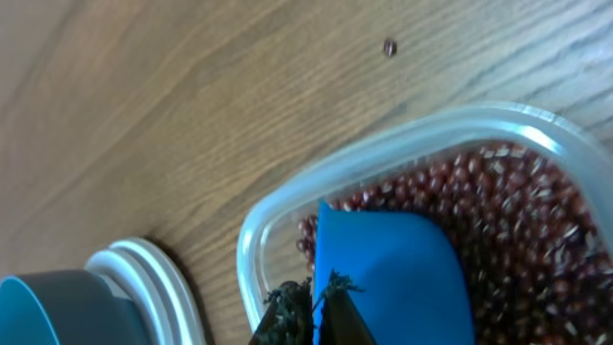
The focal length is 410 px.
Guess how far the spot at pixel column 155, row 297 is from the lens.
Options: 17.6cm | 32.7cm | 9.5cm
32.7cm
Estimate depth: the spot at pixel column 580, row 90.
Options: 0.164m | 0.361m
0.164m
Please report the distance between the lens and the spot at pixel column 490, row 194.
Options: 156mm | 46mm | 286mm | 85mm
156mm
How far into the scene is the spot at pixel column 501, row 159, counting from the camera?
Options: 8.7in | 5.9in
5.9in
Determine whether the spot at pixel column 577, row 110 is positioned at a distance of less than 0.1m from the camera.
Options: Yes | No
No
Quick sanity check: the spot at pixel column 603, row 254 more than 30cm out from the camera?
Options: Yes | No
No
